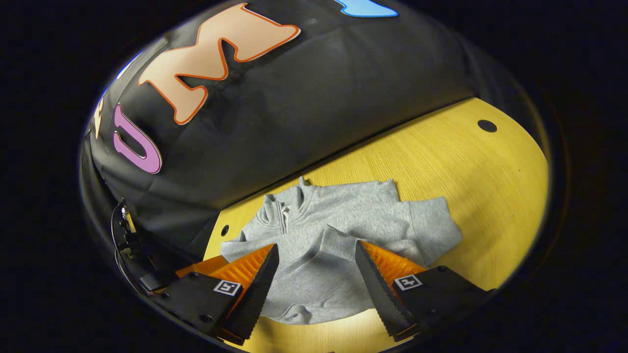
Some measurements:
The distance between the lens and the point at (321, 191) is 28 centimetres.
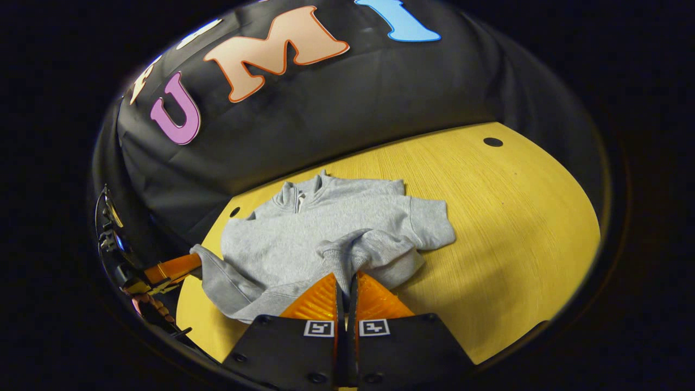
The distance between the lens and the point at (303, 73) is 32 centimetres.
